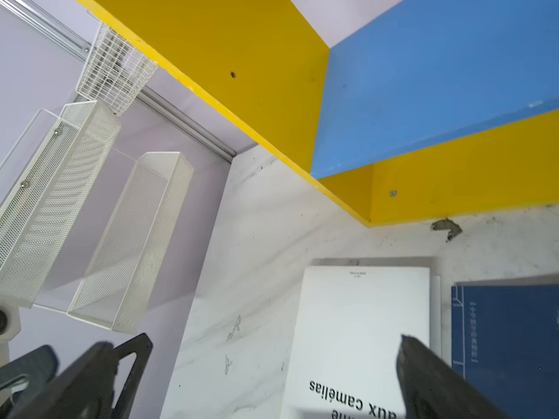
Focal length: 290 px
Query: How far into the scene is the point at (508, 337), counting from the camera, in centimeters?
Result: 27.8 centimeters
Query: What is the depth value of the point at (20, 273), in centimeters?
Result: 39.7 centimeters
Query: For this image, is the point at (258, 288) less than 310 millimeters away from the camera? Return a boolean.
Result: false
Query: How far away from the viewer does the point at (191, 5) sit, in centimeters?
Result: 24.7 centimeters
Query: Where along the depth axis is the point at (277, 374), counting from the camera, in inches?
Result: 17.4 inches
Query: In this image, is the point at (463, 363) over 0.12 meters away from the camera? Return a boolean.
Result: true
